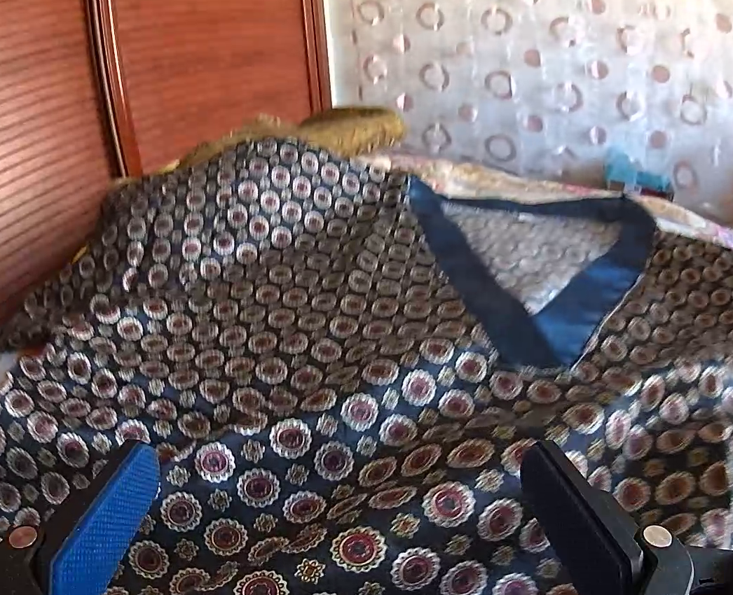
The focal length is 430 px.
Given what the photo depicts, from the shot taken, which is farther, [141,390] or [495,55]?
[495,55]

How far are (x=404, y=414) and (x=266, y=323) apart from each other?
0.14m

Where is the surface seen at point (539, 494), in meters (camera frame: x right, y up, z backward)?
(0.045, -0.049, -0.097)

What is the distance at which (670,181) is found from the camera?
1.59 meters

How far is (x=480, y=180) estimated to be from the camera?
54.25 inches

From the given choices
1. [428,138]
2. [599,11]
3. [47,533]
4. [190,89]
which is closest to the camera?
[47,533]

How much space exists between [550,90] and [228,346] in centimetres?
197.3

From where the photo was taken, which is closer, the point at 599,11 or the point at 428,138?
the point at 599,11

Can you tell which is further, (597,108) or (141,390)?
(597,108)

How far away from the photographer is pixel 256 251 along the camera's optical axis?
42.3cm

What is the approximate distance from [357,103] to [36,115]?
188.5 centimetres

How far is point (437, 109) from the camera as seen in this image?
80.41 inches

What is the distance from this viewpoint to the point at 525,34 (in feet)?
5.33

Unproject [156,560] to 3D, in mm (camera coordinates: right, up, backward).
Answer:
(-100, -126, -164)

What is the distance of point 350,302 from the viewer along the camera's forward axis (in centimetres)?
33.3

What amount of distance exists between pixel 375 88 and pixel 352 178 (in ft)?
6.31

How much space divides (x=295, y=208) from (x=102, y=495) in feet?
1.32

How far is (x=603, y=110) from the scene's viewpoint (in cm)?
164.2

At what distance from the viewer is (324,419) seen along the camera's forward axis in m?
0.23

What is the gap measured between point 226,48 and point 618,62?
160.8cm

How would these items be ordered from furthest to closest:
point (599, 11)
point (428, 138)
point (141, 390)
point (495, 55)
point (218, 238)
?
point (428, 138) → point (495, 55) → point (599, 11) → point (218, 238) → point (141, 390)

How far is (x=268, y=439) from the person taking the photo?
0.22m

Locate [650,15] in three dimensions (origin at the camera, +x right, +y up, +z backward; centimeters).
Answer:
(123.3, 122.0, -127.4)
